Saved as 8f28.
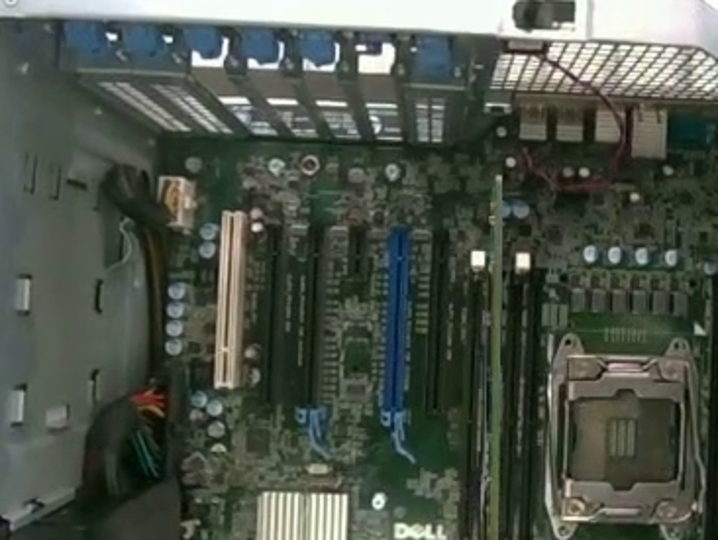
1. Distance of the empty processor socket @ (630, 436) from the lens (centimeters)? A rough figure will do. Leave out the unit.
37
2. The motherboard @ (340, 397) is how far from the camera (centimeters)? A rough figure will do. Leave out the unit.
39
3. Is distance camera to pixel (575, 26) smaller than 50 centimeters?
Yes
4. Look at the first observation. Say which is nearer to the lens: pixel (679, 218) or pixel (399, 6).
pixel (399, 6)
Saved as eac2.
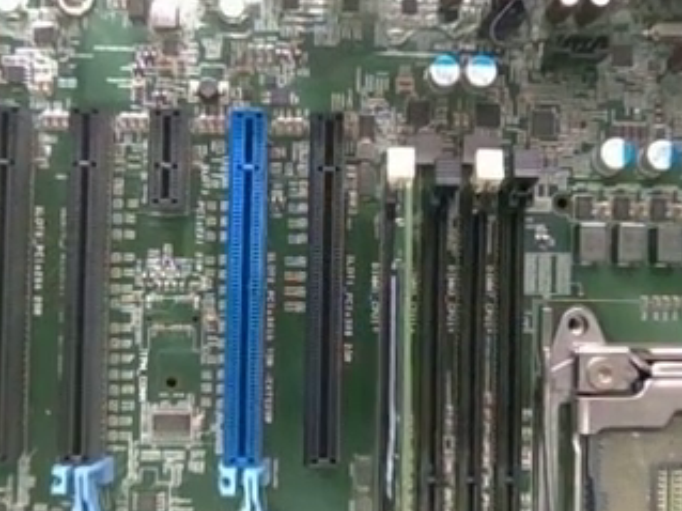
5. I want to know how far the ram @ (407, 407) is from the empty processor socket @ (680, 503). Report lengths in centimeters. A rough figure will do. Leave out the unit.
8
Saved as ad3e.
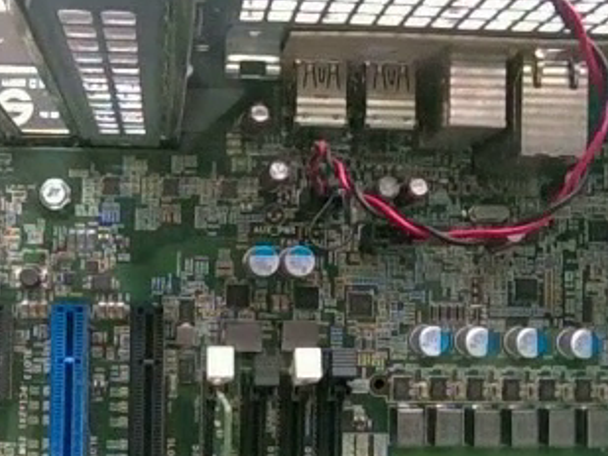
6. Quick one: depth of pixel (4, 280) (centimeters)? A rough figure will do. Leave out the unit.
20
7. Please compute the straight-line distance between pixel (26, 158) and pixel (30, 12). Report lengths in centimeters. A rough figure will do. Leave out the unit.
9
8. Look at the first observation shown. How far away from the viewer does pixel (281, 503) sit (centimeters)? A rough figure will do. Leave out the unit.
38
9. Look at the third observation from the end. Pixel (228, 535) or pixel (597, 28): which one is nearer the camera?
pixel (597, 28)
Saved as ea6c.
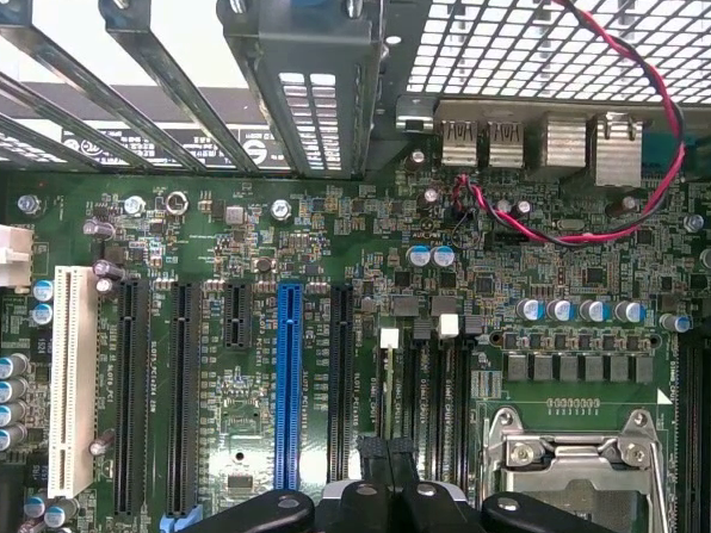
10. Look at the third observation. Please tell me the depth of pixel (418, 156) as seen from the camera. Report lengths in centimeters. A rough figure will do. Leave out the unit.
22
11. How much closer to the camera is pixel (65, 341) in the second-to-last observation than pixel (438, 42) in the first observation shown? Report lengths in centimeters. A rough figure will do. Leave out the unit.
7
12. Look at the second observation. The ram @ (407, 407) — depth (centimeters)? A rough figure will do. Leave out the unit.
22
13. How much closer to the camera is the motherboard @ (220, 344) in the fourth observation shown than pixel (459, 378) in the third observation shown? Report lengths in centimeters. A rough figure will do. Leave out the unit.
3
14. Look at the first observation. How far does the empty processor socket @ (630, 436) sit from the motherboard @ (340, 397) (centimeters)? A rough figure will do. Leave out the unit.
15
